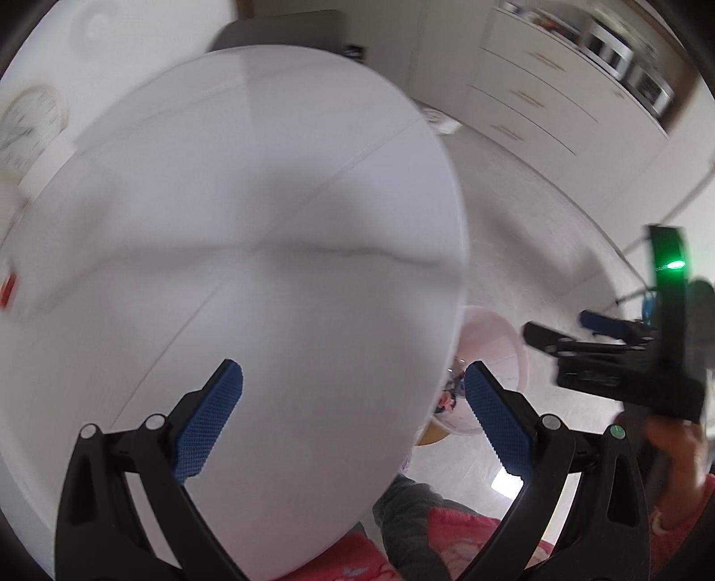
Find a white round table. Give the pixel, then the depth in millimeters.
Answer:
(224, 224), 262 mm
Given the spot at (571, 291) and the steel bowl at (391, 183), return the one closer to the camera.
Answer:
not in frame
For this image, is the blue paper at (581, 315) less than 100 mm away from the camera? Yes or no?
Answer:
not in the image
